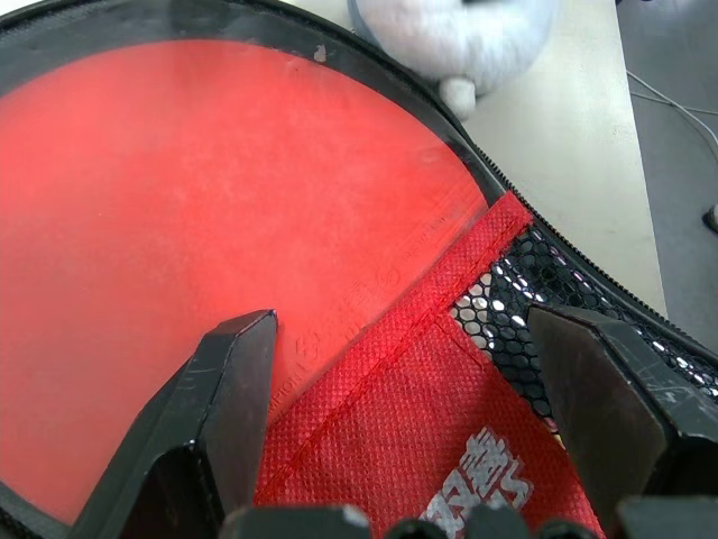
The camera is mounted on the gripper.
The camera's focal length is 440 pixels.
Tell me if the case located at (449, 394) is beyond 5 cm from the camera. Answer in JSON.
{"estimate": true}
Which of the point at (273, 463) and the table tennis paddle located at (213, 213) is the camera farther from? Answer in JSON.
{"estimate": "table tennis paddle located at (213, 213)"}
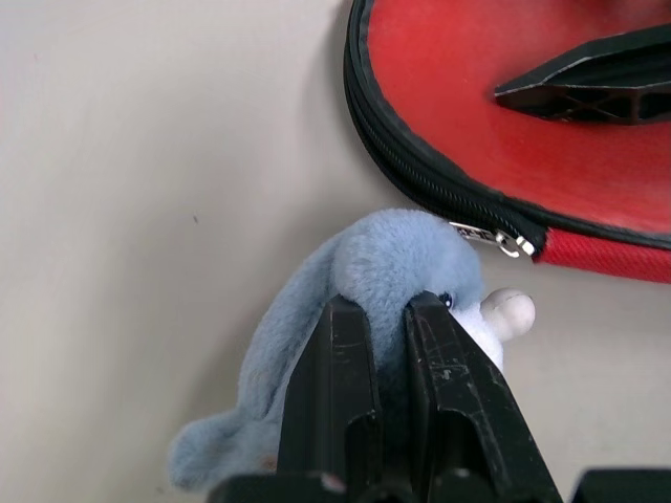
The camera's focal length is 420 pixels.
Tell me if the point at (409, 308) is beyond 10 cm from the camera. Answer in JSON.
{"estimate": false}
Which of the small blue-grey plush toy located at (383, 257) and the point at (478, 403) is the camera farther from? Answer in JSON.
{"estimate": "small blue-grey plush toy located at (383, 257)"}
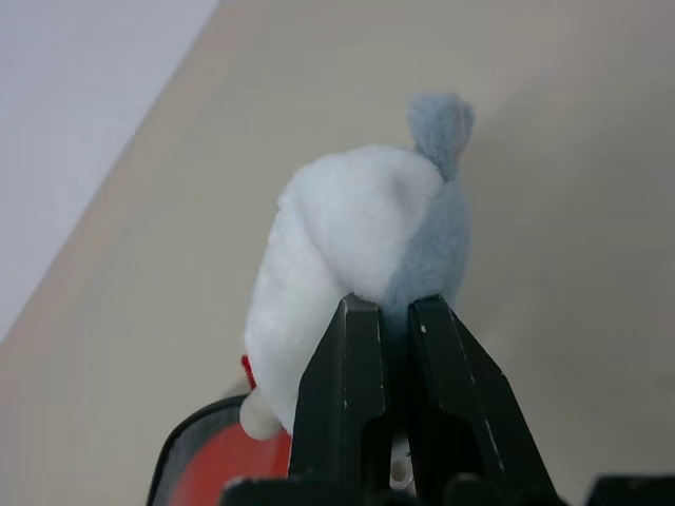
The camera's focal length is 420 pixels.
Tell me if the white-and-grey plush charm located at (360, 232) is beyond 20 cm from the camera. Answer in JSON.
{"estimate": false}
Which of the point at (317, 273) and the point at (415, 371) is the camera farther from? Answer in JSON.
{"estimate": "point at (317, 273)"}
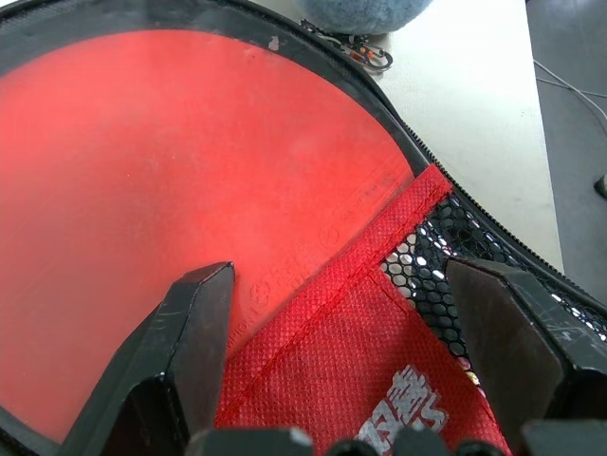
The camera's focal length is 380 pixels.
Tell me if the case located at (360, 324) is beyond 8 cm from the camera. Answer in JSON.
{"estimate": true}
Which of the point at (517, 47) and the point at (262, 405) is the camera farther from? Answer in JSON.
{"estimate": "point at (517, 47)"}
